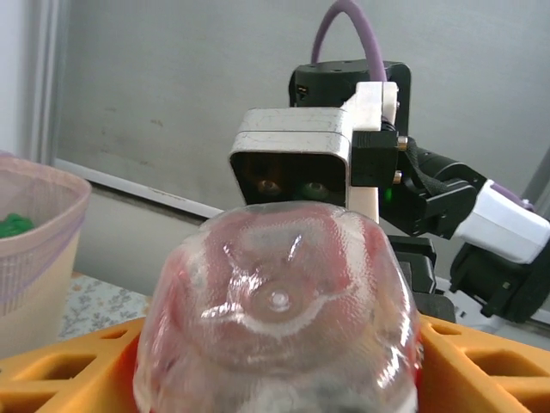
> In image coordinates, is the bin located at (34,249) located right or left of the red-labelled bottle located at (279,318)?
left
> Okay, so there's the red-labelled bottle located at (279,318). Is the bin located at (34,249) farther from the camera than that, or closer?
farther
